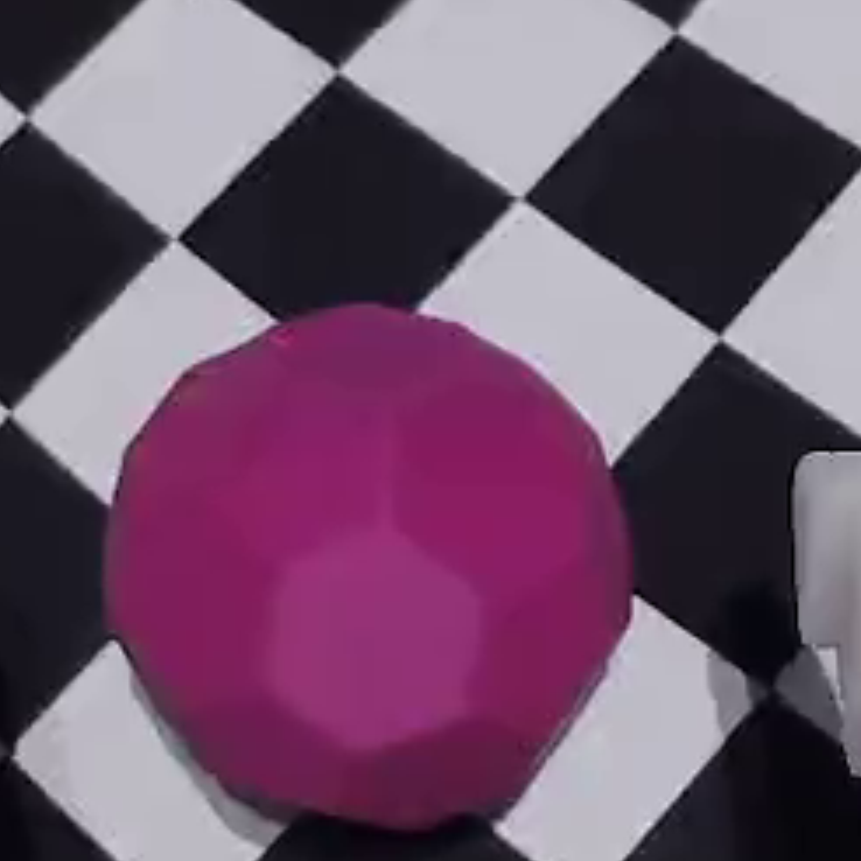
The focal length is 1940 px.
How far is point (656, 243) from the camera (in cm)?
15.2
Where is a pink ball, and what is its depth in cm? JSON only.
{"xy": [365, 547], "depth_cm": 10.7}
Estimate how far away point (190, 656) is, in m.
0.109
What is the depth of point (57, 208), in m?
0.157
